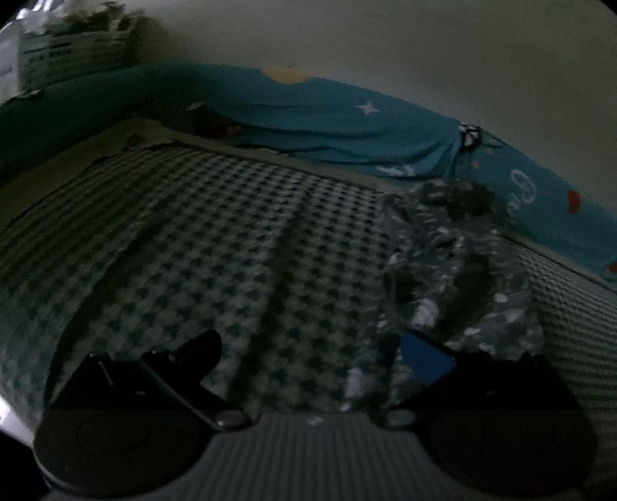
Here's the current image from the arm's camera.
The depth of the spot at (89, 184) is 33.1 cm.
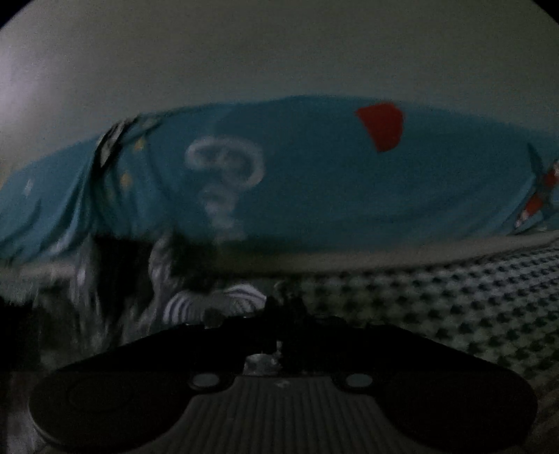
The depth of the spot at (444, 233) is 26.8 cm.
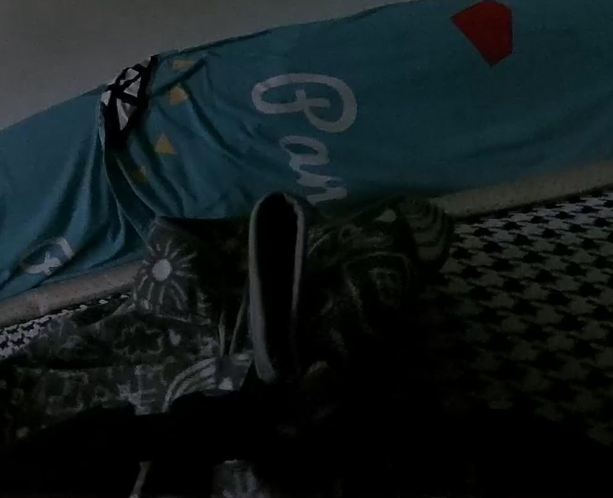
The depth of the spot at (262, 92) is 37.9 cm.
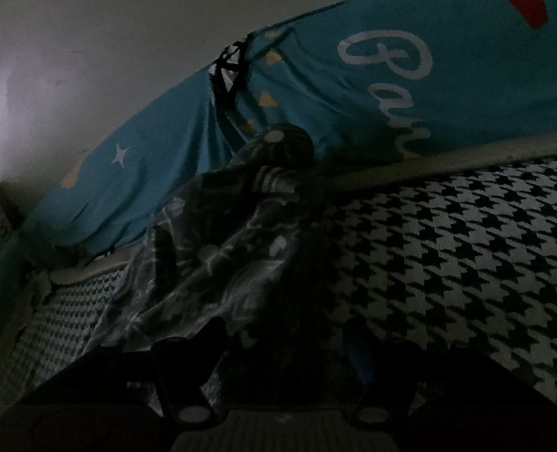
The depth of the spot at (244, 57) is 28.6 cm.
